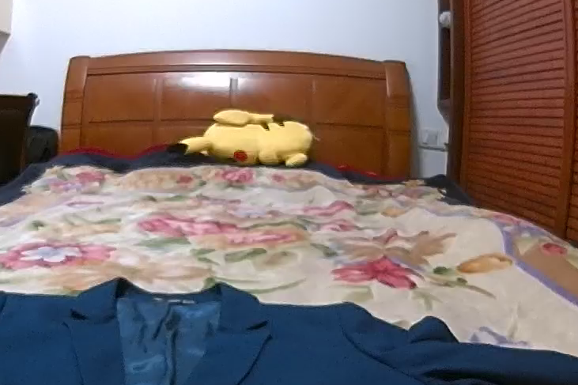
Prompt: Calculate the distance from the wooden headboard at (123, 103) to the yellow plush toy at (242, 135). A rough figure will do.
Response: 0.6 m

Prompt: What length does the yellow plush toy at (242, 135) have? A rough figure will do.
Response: 0.4 m

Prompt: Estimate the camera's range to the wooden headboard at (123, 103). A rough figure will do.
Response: 1.9 m

